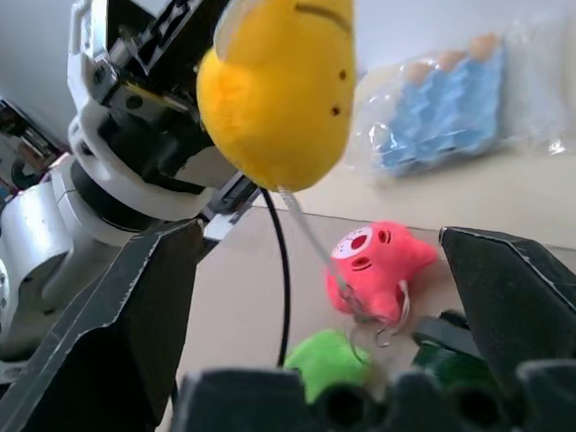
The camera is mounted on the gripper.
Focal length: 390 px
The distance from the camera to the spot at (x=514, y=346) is 73 millimetres.
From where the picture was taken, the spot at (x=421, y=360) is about 225 millimetres away.
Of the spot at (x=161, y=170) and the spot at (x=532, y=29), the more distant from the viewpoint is the spot at (x=532, y=29).
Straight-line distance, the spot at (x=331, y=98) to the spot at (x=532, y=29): 506 millimetres.
